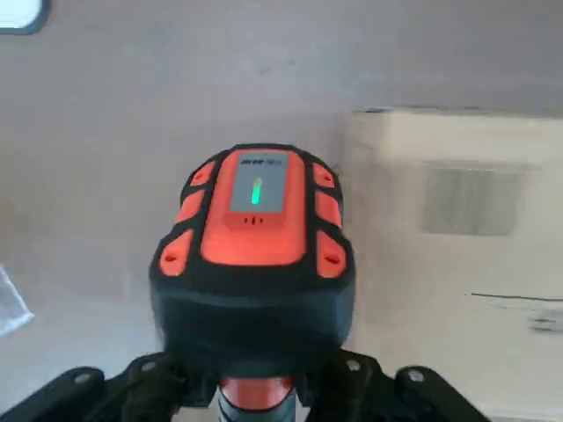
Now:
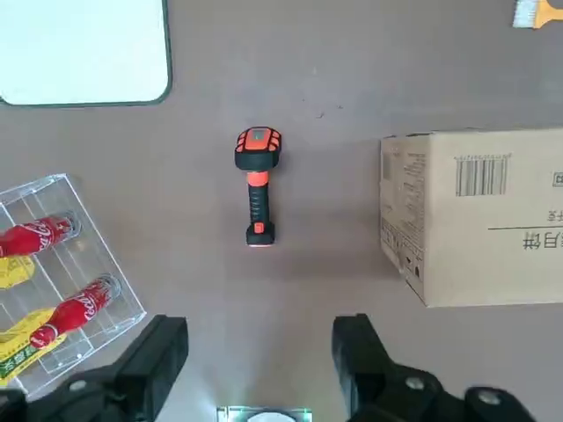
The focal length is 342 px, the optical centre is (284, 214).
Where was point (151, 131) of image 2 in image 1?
[23, 74]
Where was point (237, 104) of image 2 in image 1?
[141, 45]
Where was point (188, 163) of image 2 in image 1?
[76, 125]
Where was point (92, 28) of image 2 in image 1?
out of view
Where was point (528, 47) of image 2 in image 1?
out of view
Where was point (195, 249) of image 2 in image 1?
[88, 241]
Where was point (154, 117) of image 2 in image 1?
[26, 54]
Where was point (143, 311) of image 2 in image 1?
[27, 311]
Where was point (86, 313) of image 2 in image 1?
out of view
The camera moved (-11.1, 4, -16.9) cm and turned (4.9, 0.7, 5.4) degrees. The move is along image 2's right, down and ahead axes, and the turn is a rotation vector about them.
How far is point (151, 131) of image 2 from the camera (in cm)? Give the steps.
In image 1: (23, 74)
Lens distortion: small
With the camera's turn undone = (23, 74) rotated by (-4.9, -0.7, -5.4) degrees = (13, 130)
Disparity in x = 13 - 151 = -138 px
Pixels from centre = 13 - 284 = -271 px
Depth = (focal length * move right - pixels from centre * move ahead) / disparity = (342 * (-11.1) - (-271) * (-16.9)) / (-138) = (-3796.2 - 4579.9) / (-138) = -8376.1 / (-138) = 60.7 cm
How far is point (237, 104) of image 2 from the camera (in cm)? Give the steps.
In image 1: (141, 45)
Lens distortion: small
With the camera's turn undone = (141, 45) rotated by (-4.9, -0.7, -5.4) degrees = (128, 93)
Disparity in x = 128 - 237 = -109 px
Pixels from centre = 128 - 284 = -156 px
Depth = (focal length * move right - pixels from centre * move ahead) / disparity = (342 * (-11.1) - (-156) * (-16.9)) / (-109) = (-3796.2 - 2636.4) / (-109) = -6432.6 / (-109) = 59.0 cm
